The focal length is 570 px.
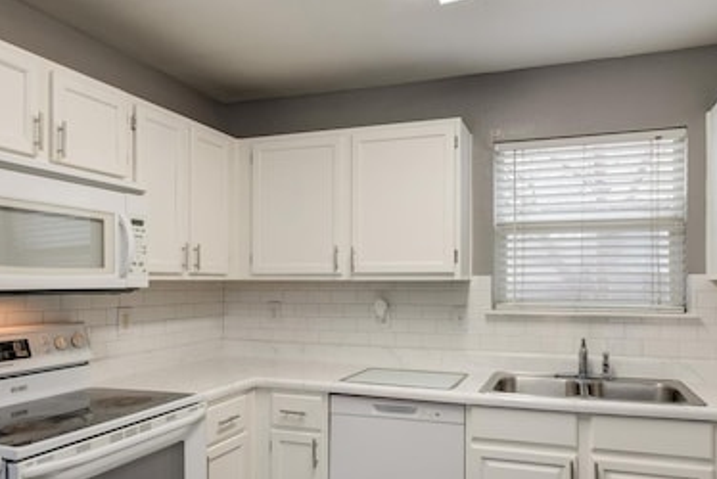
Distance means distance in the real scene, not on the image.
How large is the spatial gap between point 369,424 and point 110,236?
50.5 inches

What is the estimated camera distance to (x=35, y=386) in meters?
2.18

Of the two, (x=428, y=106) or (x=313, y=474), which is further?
(x=428, y=106)

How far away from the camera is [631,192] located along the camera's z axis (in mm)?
2744

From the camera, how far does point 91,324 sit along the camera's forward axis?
2576 mm

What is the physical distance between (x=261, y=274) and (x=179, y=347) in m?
0.61

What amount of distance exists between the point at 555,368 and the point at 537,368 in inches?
3.2

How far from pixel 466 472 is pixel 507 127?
1.71 metres

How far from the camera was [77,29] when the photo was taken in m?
2.58

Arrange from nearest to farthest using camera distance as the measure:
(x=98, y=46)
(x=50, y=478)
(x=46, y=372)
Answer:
1. (x=50, y=478)
2. (x=46, y=372)
3. (x=98, y=46)

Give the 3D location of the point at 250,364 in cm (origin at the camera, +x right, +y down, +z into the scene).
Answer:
(-58, 68, 305)

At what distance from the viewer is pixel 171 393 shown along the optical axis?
221 cm

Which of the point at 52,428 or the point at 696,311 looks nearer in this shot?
the point at 52,428

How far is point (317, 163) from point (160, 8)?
3.22ft

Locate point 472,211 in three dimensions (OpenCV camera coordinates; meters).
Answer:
(0.60, -0.14, 2.97)

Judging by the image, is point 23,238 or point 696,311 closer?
point 23,238

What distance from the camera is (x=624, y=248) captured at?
2.74 meters

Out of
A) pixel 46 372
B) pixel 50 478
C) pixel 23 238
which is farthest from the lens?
pixel 46 372

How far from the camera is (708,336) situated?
98.4 inches

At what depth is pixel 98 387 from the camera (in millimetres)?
2425

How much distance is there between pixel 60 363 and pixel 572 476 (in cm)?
206

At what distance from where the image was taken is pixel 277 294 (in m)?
3.36

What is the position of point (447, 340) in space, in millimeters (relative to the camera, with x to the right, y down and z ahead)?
(472, 536, 2942)
